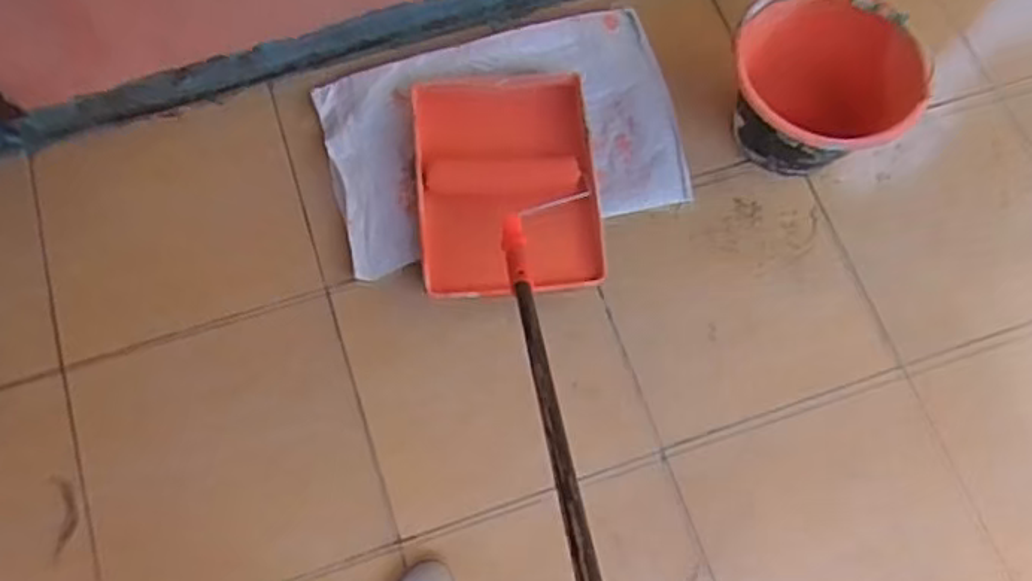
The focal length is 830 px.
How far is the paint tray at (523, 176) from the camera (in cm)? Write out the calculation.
Endpoints: (508, 78), (508, 293)
Actual size ≈ 33.7 cm
Size in the image = 293 − 78 = 215 px
Depth = focal length × actual size ÷ size in the image = 830 × 33.7 ÷ 215 = 130.1 cm
